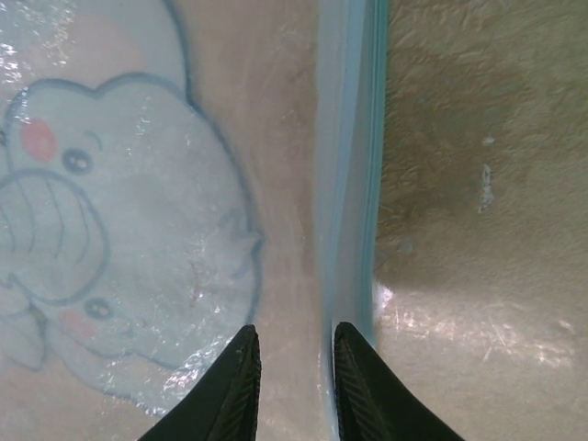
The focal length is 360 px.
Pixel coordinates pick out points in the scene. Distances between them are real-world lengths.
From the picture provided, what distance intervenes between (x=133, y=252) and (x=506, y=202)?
0.121 meters

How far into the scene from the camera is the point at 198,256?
0.124 meters

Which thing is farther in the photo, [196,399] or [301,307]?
[301,307]

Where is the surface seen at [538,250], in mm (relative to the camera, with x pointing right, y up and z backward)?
(64, -8, -91)

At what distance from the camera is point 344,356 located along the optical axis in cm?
8.1

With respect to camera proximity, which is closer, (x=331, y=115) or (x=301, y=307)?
(x=331, y=115)

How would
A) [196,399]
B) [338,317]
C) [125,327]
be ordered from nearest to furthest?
[196,399] < [338,317] < [125,327]

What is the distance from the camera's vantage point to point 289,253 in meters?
0.113

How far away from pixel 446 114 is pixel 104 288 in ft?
0.451

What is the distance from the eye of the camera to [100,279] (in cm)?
14.2

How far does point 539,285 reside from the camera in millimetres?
93

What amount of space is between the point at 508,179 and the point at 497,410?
72mm

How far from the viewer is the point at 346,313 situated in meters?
0.114

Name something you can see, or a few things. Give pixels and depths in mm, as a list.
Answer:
- zip-top bag (175, 202): 120 mm
- zipper (354, 184): 100 mm
- worktop (478, 184): 90 mm

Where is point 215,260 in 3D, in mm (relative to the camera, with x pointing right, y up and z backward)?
(-26, -14, -123)

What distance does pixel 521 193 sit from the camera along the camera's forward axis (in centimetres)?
8.8

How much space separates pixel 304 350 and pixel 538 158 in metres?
0.091

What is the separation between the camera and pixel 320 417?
0.432 ft
